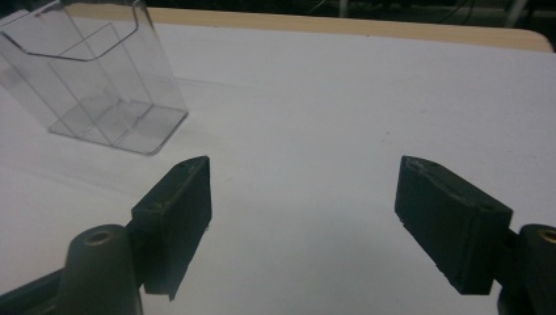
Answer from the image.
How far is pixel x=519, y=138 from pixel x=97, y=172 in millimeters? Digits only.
324

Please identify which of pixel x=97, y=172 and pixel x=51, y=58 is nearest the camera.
pixel x=51, y=58

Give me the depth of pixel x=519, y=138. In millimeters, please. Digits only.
208

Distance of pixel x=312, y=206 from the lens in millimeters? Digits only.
188

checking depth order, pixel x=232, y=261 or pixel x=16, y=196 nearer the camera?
pixel x=232, y=261

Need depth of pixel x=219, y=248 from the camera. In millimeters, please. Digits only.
175

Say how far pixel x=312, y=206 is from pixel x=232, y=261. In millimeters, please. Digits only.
61

